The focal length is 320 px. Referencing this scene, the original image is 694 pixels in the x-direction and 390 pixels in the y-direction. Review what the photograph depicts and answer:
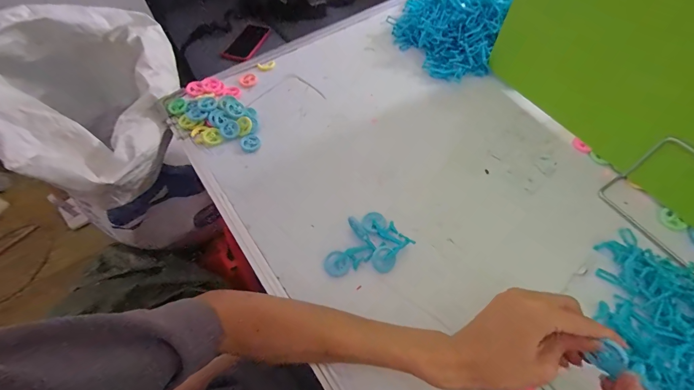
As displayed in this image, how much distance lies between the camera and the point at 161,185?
23.45 inches

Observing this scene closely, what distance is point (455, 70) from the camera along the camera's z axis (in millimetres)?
543

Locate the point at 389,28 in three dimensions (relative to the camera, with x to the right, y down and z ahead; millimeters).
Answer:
(84, -326, 625)

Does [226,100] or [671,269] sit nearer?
[671,269]

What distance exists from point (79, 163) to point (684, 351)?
0.76m

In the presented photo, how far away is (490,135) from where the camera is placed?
48.1 centimetres

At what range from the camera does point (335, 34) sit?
1.961 feet

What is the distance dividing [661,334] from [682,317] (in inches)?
1.13

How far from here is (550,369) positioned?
249 millimetres

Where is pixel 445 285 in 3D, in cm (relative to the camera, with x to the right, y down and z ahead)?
(11.2, 10.2, 36.2)

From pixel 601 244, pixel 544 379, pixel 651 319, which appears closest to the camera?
pixel 544 379

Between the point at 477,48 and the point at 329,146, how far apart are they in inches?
12.40

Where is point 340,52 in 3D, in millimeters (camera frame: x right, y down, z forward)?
(-12, -253, 568)

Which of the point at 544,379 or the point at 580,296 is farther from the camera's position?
the point at 580,296

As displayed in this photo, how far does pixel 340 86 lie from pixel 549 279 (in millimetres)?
398

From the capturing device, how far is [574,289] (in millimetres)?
360

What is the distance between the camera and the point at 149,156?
18.49 inches

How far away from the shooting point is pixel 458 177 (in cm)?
44.4

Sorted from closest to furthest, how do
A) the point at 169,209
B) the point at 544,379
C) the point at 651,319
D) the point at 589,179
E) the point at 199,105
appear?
the point at 544,379 → the point at 651,319 → the point at 589,179 → the point at 199,105 → the point at 169,209

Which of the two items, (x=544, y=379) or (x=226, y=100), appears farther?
(x=226, y=100)

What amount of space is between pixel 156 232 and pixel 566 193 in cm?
73.4

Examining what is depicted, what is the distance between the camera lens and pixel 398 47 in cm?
59.6

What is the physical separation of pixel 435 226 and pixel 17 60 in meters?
0.71
